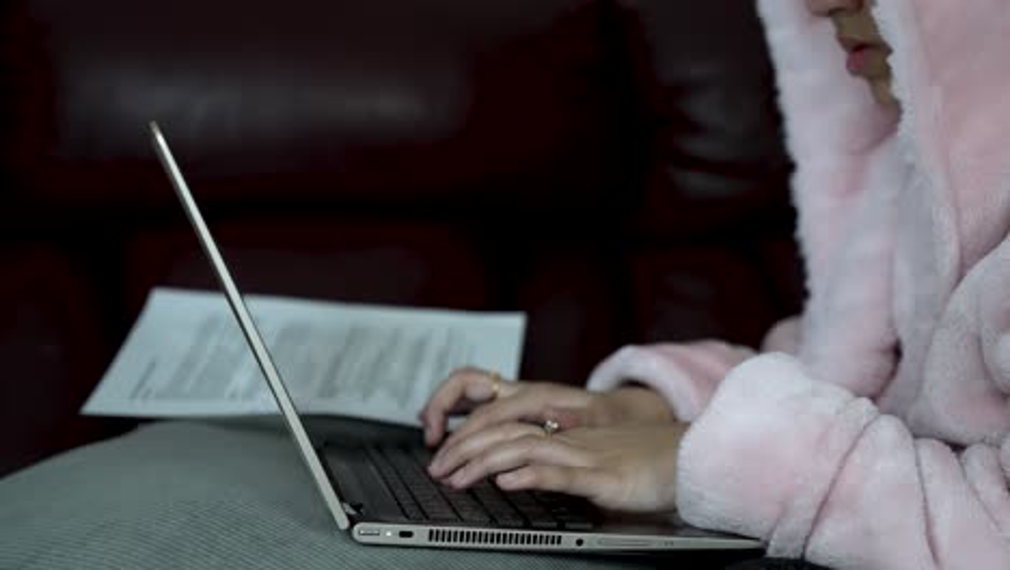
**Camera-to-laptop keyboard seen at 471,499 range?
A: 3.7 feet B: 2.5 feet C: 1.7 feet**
A: 3.7 feet

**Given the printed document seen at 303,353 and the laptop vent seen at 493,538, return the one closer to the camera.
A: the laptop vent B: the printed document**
A: the laptop vent

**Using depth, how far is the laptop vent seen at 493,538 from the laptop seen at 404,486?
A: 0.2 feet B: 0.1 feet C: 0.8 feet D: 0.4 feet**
D: 0.4 feet

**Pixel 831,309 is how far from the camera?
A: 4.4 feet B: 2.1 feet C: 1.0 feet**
A: 4.4 feet

